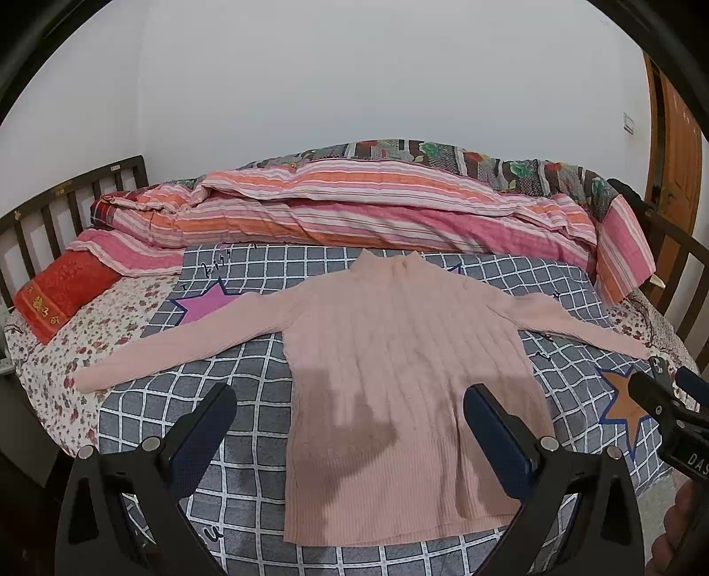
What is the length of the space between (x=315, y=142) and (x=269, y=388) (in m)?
0.74

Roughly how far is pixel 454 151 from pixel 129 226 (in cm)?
95.7

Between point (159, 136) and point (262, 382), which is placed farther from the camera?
point (159, 136)

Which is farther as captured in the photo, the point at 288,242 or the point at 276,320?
the point at 288,242

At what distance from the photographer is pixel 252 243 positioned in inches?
24.35

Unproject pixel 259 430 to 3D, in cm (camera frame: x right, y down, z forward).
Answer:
(-10.1, 13.6, 26.8)

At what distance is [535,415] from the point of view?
0.25m

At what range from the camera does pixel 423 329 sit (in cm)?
40.6

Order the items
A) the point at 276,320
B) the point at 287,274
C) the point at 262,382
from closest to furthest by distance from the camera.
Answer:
1. the point at 262,382
2. the point at 276,320
3. the point at 287,274

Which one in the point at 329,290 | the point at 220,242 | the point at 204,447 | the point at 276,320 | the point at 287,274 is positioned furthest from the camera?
the point at 220,242

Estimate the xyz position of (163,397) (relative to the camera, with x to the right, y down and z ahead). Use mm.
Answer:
(-243, 116, 279)

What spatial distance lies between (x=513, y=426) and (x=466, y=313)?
392 mm

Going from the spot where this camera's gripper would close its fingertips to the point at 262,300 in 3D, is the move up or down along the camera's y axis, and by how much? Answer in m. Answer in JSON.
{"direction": "up", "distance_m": 0.048}

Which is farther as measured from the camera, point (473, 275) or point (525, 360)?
point (473, 275)

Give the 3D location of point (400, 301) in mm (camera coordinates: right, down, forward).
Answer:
(87, -11, 470)

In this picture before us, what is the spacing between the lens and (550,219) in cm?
53.5

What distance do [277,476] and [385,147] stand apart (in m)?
0.74

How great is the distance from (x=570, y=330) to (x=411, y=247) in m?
0.39

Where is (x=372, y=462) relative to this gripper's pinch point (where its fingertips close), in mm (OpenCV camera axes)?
(21, 115, 104)

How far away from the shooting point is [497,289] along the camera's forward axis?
0.50 meters

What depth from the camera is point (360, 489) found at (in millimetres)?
214

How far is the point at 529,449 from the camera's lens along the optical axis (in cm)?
6.2

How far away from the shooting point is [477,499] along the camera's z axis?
0.647 ft

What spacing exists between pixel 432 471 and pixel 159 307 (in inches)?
20.89

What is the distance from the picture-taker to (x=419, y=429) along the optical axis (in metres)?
0.26

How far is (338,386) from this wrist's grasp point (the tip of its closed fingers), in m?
0.19

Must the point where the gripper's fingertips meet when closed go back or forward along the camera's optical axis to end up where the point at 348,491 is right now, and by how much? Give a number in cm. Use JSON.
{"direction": "forward", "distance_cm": 8.2}
